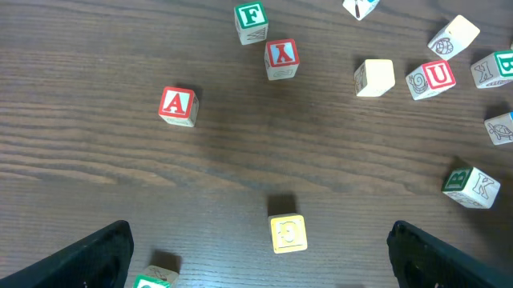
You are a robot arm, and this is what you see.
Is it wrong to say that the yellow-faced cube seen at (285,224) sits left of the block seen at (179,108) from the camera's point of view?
yes
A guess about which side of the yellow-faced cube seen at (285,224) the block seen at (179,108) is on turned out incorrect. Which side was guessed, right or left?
right
